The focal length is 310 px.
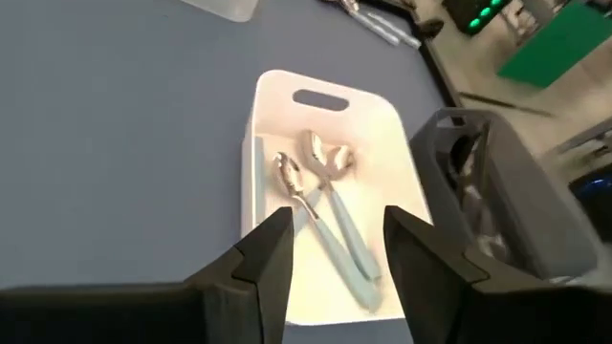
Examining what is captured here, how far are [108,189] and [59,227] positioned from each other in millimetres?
40

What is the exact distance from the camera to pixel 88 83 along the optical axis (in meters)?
0.277

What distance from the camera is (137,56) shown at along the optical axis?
312mm

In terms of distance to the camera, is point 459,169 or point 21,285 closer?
point 21,285

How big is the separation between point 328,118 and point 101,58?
0.225 metres

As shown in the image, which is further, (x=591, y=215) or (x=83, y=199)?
(x=591, y=215)

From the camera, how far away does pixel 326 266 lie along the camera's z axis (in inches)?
10.84

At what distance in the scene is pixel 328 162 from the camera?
32.0cm

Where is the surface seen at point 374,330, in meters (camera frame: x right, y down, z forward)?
(0.060, 0.137, 0.268)

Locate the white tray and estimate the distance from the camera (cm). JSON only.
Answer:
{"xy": [377, 114], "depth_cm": 30.5}

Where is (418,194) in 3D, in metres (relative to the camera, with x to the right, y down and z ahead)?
(0.094, 0.020, 0.258)

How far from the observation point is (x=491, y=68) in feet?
9.236

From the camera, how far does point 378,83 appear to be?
461mm

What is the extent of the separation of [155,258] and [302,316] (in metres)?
0.121

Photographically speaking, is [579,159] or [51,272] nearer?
[51,272]

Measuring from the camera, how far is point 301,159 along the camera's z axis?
321 mm

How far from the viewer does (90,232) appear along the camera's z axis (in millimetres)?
220

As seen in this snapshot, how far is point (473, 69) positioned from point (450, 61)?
26.7cm
